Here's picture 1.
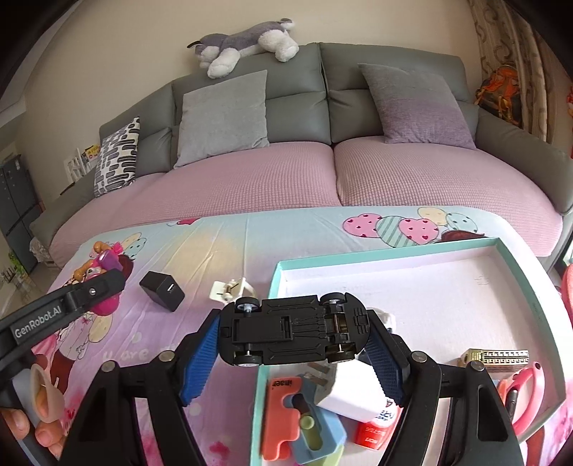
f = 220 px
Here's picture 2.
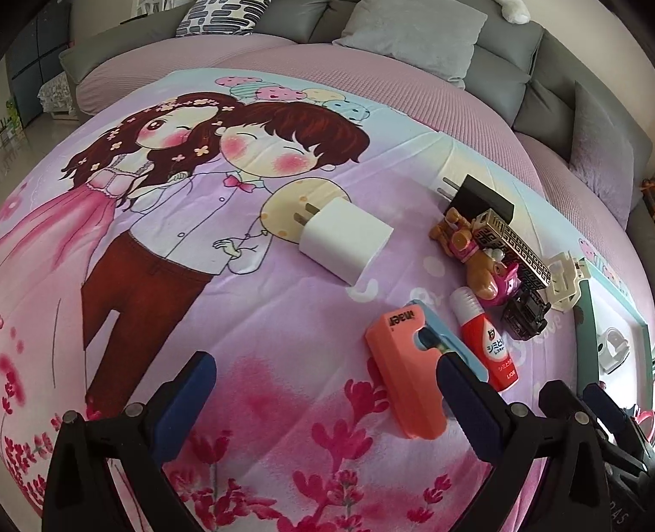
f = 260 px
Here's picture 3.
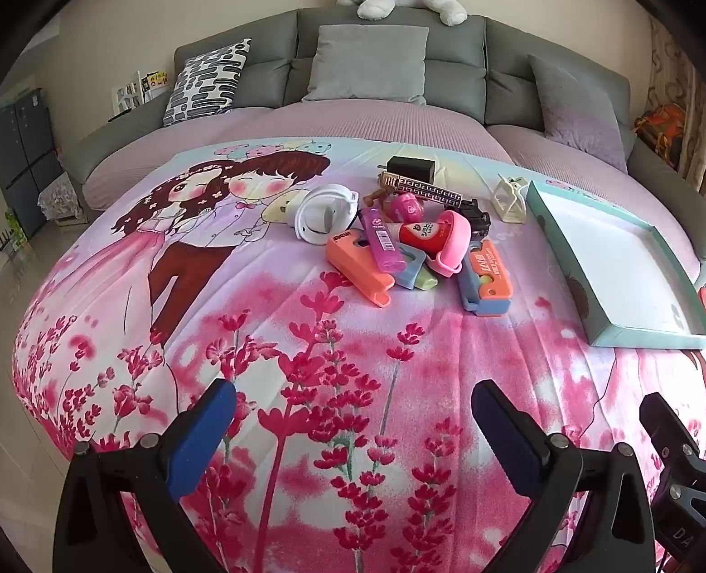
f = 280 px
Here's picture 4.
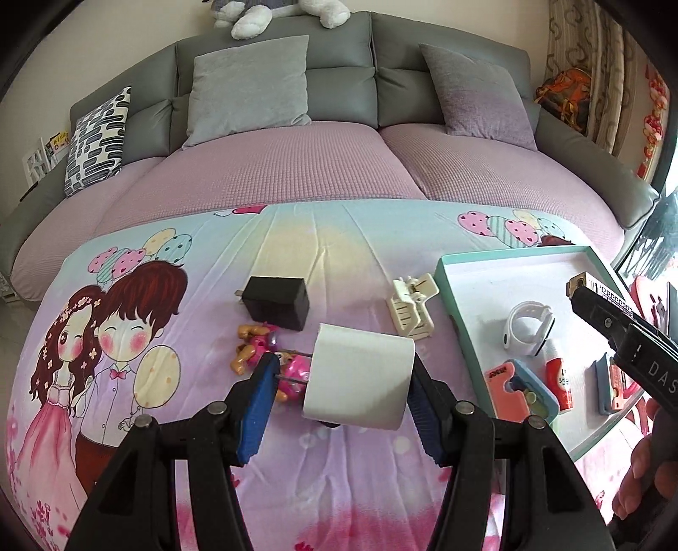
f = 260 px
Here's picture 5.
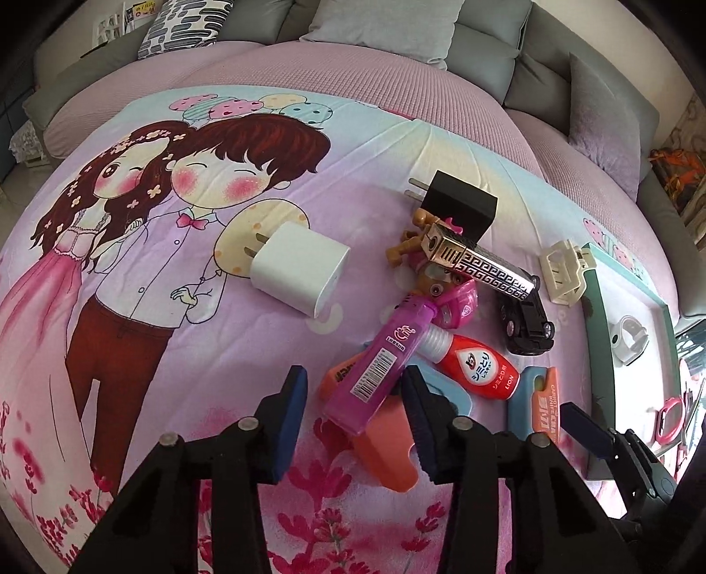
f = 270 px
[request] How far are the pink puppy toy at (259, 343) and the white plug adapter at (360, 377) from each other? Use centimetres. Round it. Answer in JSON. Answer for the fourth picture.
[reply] {"result_cm": 13}
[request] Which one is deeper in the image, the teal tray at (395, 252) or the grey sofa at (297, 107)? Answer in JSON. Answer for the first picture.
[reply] {"result": "grey sofa"}
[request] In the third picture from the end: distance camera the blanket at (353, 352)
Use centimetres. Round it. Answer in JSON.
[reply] {"result_cm": 17}
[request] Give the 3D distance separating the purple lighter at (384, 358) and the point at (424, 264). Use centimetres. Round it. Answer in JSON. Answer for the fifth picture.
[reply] {"result_cm": 6}
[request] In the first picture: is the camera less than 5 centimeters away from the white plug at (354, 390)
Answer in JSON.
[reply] {"result": false}
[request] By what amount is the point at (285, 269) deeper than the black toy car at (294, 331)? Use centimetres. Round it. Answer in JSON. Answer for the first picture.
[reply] {"result_cm": 14}
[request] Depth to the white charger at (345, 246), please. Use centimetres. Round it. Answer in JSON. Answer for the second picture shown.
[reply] {"result_cm": 14}
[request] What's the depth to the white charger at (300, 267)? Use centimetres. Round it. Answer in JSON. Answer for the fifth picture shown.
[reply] {"result_cm": 14}
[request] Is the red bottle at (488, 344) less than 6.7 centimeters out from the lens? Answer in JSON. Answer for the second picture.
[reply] {"result": false}
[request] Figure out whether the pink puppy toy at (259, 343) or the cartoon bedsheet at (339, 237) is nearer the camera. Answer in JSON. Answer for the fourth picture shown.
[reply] {"result": "pink puppy toy"}
